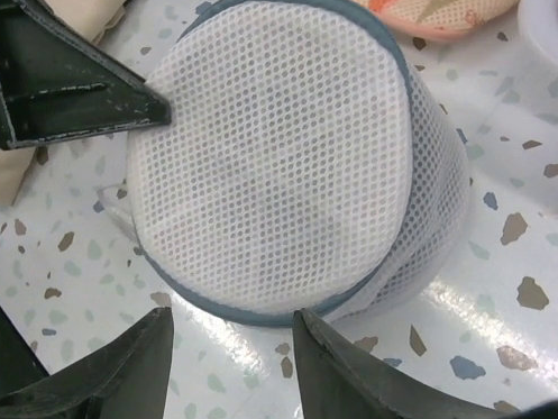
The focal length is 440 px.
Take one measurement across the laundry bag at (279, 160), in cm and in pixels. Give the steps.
True size ≈ 18.8 cm
Endpoints: (180, 38), (394, 300)
Size in pixels = √((394 - 180)² + (300 - 38)²) = 338 px
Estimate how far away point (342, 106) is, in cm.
20.2
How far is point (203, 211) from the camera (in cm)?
23.3
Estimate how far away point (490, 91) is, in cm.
28.3
